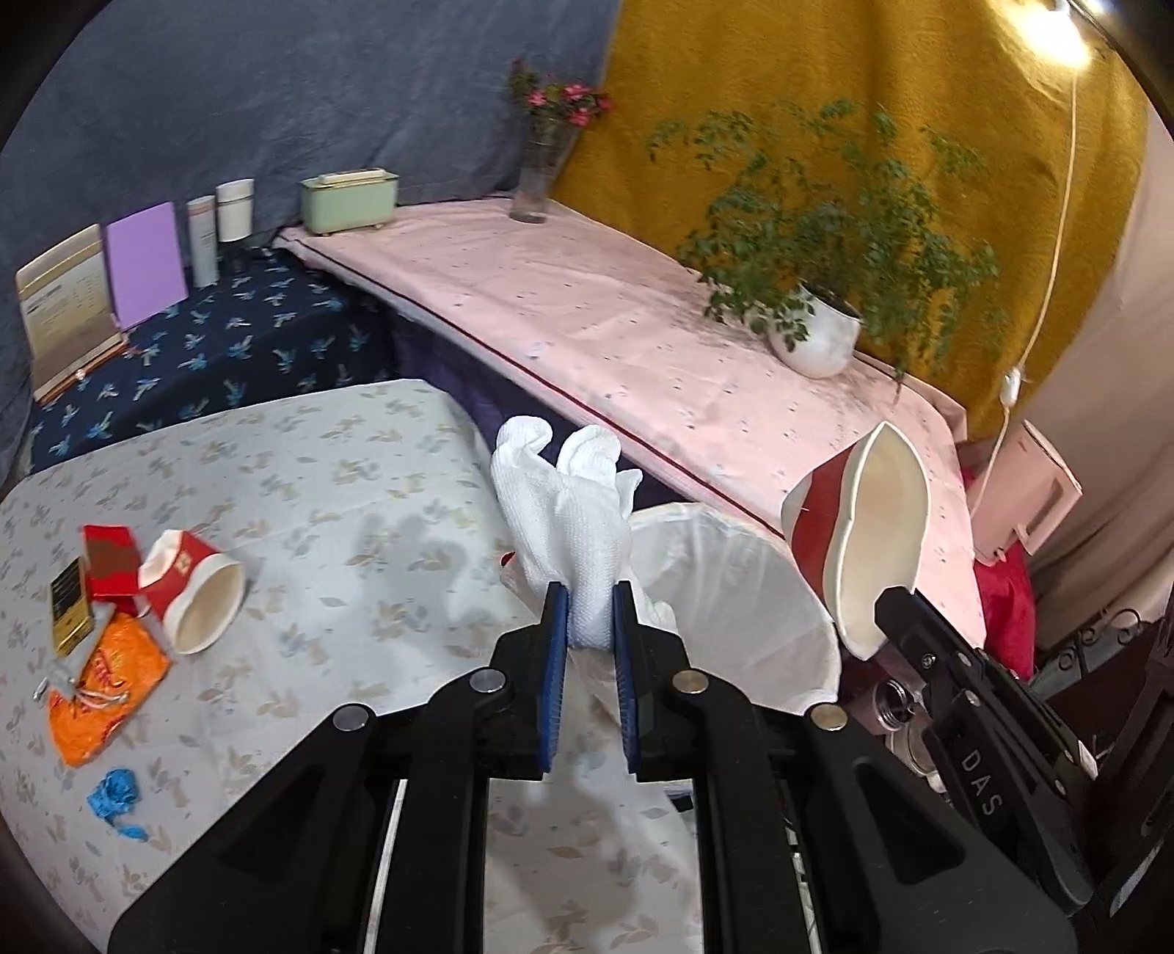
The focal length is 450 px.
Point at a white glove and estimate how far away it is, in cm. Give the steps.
Pixel: (564, 518)
Opposite edges: (510, 529), (631, 540)
Size in pixels = √((631 − 510)² + (540 − 529)²) = 121 px
True size ≈ 3.9 cm
Distance from the camera = focal length × true size ÷ size in pixels = 450 × 3.9 ÷ 121 = 14.5 cm
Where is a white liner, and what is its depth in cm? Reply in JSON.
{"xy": [741, 601], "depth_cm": 46.6}
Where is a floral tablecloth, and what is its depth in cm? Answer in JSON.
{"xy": [353, 529], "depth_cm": 33.4}
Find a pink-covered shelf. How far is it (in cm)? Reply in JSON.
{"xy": [624, 323], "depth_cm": 65.1}
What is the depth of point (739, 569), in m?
0.457
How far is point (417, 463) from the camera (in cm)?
40.5
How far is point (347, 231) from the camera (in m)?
0.720
